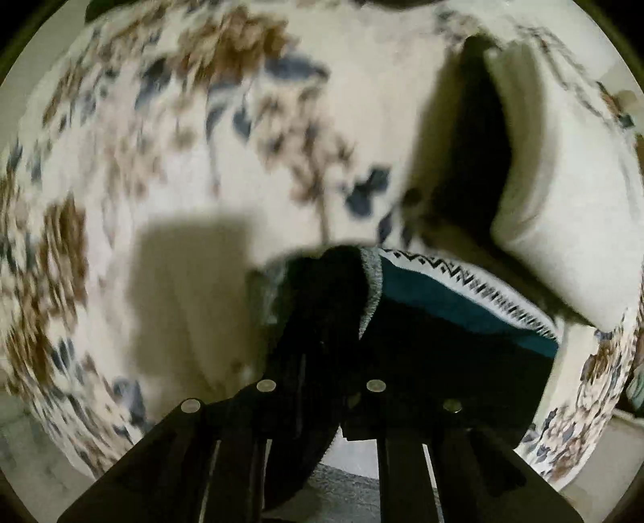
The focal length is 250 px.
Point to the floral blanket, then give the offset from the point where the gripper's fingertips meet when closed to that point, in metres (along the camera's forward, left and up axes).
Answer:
[160,160], offset (0.043, 0.144, 0.138)

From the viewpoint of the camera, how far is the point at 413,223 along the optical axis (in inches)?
7.13

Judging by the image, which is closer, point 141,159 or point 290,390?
point 290,390

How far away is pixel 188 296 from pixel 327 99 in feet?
0.668

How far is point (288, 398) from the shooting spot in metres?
0.075

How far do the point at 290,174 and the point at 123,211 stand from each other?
15.9 centimetres

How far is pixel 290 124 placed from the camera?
0.585 ft

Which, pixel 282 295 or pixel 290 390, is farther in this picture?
pixel 282 295

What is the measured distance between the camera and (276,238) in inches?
6.86

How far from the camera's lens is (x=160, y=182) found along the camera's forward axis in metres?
0.172

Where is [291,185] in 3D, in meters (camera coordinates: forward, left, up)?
(0.177, 0.021, 0.066)

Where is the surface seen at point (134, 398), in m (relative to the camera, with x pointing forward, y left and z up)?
(0.164, 0.176, -0.119)

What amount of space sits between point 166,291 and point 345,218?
151 millimetres

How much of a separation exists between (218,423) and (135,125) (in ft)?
0.920

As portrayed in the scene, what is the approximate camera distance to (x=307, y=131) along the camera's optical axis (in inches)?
7.04

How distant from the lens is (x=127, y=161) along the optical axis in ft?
0.560

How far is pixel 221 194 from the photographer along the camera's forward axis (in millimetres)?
174
